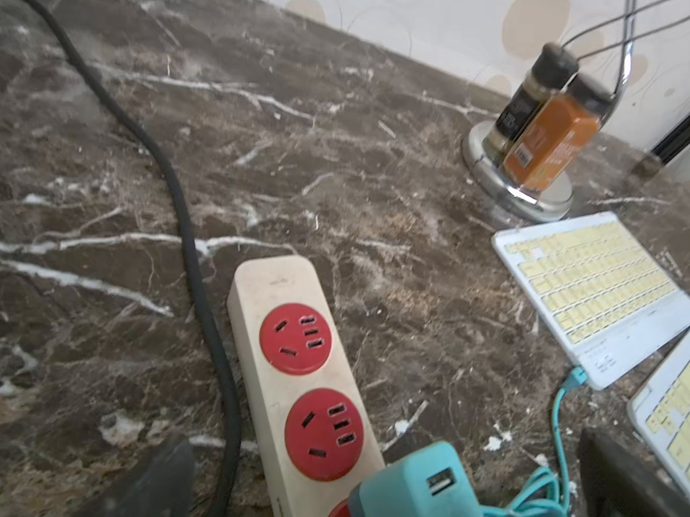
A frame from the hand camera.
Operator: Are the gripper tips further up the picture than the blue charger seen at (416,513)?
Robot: Yes
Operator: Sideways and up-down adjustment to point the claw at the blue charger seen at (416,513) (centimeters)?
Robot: Right by 1.1 cm and down by 4.1 cm
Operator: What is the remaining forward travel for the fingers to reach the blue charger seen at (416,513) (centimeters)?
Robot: 1.0 cm
